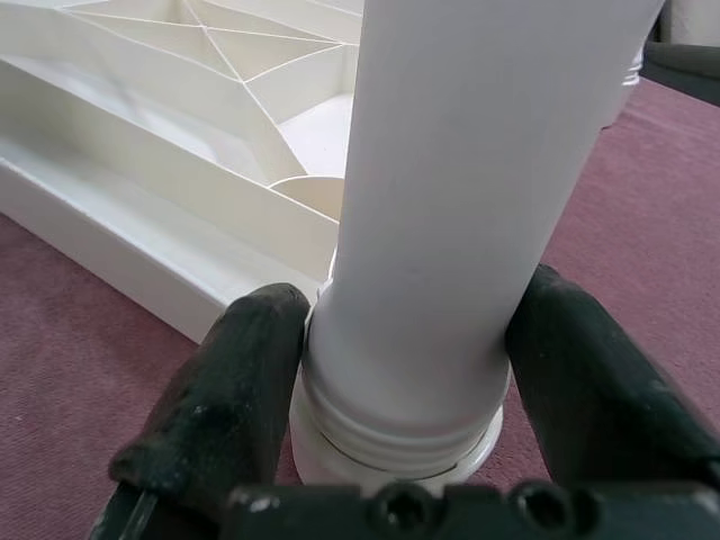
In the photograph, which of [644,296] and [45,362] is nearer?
[45,362]

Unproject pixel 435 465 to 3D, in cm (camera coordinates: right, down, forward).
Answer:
(1.5, 4.0, 9.0)

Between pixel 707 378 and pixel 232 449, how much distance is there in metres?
0.203

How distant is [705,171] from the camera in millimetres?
323

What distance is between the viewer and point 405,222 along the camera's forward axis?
0.223ft

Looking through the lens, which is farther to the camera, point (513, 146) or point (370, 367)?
point (370, 367)

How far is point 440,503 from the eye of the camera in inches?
2.18

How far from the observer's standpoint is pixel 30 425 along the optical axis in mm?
130

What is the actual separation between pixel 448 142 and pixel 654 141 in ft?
1.237

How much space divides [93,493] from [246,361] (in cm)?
9.0

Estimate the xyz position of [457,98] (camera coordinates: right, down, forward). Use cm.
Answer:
(1.3, -2.1, 5.8)

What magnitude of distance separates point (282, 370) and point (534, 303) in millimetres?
45

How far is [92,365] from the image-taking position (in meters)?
0.143

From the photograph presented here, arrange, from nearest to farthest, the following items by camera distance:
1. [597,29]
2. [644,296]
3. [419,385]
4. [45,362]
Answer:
1. [597,29]
2. [419,385]
3. [45,362]
4. [644,296]

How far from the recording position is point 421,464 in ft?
0.294

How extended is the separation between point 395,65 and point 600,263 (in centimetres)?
21.0

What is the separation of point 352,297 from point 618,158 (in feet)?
1.076

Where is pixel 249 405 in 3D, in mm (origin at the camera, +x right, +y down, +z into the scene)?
(-15, 19, 61)

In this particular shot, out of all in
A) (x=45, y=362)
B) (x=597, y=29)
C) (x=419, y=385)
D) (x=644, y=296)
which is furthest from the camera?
(x=644, y=296)

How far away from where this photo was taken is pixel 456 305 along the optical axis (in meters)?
0.074

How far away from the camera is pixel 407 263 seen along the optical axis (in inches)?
2.80

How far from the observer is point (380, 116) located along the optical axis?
6.4 centimetres
